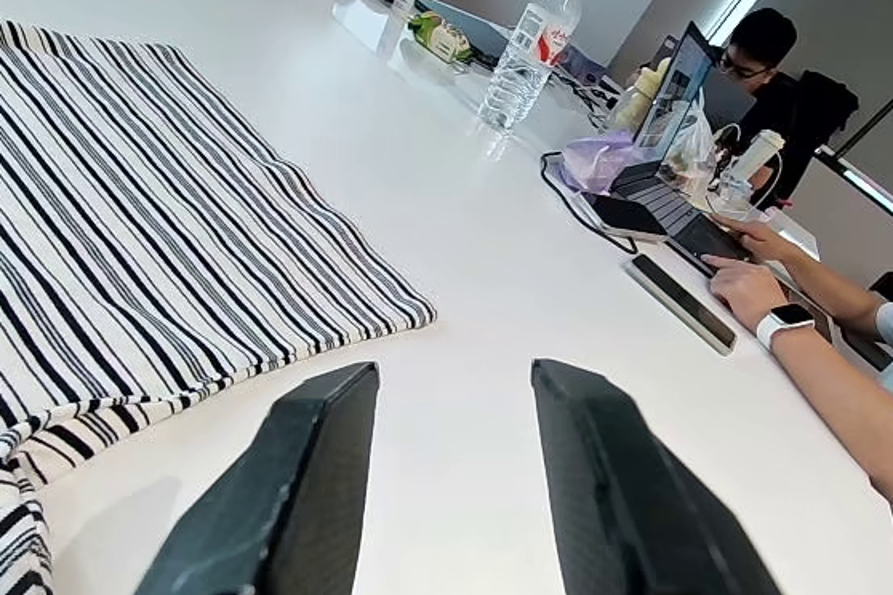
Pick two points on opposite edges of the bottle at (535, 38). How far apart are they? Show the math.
True size ~ 6.6 cm
Endpoints: (515, 28), (561, 51)
Size in the image = sqrt((561 - 515)**2 + (51 - 28)**2) = 51 px
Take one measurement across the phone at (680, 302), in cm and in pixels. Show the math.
True size ~ 14.2 cm
Endpoints: (631, 259), (731, 346)
Size in the image = sqrt((731 - 631)**2 + (346 - 259)**2) = 133 px
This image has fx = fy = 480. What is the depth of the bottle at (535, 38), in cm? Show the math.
Depth = focal length * true size / size in the image = 480 * 6.6 / 51 = 62.1 cm
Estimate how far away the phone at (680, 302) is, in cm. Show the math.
Depth = focal length * true size / size in the image = 480 * 14.2 / 133 = 51.2 cm
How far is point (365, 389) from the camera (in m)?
0.09
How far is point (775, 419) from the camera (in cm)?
47.3
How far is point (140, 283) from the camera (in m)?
0.23
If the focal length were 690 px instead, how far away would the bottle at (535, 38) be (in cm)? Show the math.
Depth = focal length * true size / size in the image = 690 * 6.6 / 51 = 89.3 cm
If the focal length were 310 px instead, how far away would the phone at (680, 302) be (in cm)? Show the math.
Depth = focal length * true size / size in the image = 310 * 14.2 / 133 = 33.1 cm
